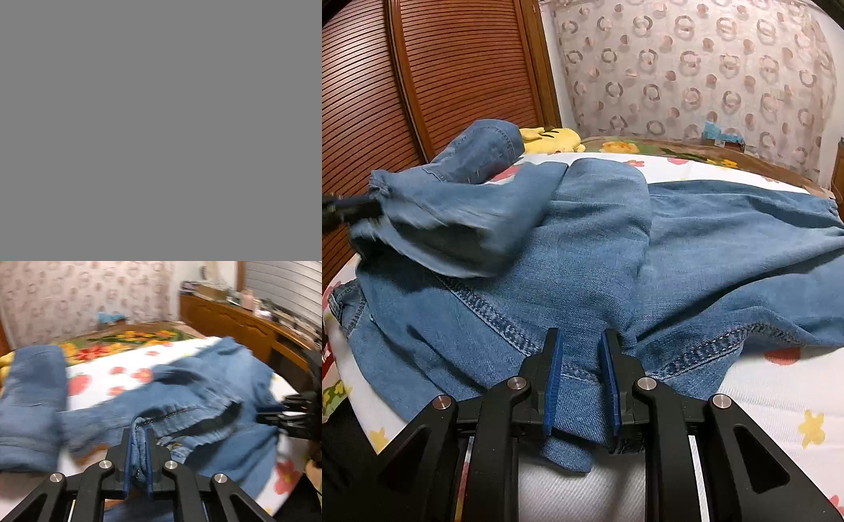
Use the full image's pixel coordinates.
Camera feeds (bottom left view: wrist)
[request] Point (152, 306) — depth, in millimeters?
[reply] 1953 millimeters
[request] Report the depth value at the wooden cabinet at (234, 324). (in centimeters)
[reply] 142.5 centimeters
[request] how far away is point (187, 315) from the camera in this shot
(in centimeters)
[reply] 203.7 centimeters
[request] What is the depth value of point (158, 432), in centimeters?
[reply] 17.6 centimeters
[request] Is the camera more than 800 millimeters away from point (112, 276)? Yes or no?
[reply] Yes
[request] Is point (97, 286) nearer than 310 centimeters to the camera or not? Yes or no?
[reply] Yes
